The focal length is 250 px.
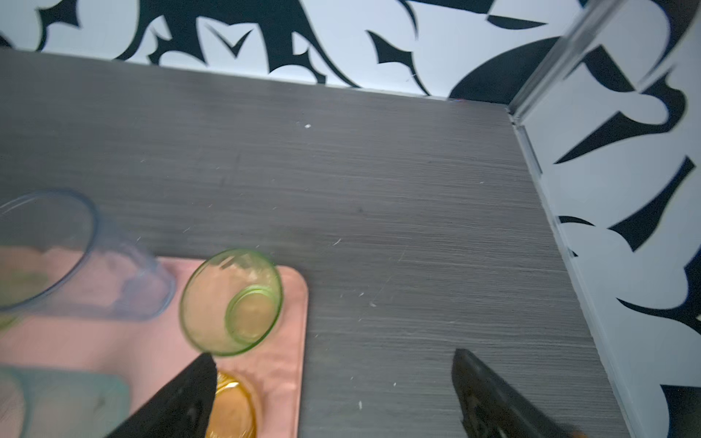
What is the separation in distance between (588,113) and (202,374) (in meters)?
0.60

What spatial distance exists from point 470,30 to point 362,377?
21.39 inches

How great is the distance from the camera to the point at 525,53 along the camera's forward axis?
45.5 centimetres

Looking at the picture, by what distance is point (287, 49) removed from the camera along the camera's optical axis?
0.47 m

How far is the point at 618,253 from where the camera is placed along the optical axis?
0.35 meters

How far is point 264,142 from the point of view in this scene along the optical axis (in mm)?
407

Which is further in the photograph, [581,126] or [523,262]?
[581,126]

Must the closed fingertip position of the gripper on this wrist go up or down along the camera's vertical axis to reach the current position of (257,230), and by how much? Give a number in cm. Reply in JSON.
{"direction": "up", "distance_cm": 3.8}

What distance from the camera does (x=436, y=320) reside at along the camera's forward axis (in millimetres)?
302

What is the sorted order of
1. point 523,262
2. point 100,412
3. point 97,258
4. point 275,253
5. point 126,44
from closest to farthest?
1. point 97,258
2. point 100,412
3. point 275,253
4. point 523,262
5. point 126,44

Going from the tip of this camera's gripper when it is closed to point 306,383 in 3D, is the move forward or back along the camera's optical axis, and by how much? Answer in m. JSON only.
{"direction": "forward", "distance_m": 0.168}

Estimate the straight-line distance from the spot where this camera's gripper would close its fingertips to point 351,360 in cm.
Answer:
20.7

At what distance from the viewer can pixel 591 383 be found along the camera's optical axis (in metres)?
0.28

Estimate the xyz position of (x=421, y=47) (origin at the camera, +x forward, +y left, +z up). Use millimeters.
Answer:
(456, -160, 302)

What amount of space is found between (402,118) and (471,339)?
1.172 ft

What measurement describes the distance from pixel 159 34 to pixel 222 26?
126mm

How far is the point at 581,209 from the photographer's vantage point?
402 mm

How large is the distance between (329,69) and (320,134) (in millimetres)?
163

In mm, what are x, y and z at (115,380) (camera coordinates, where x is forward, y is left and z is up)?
(237, 214, -145)

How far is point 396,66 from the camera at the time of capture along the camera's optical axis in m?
0.48

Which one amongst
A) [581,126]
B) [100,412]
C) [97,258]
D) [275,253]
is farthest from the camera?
[581,126]

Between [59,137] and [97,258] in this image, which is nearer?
[97,258]

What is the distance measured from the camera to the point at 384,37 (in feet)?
1.46

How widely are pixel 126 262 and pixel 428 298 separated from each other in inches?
12.49

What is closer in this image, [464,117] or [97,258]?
[97,258]

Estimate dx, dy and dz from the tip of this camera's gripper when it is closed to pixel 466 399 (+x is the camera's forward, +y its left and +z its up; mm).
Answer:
(-6, -49, -10)

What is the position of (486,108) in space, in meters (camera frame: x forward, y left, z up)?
(0.494, -0.306, 0.212)
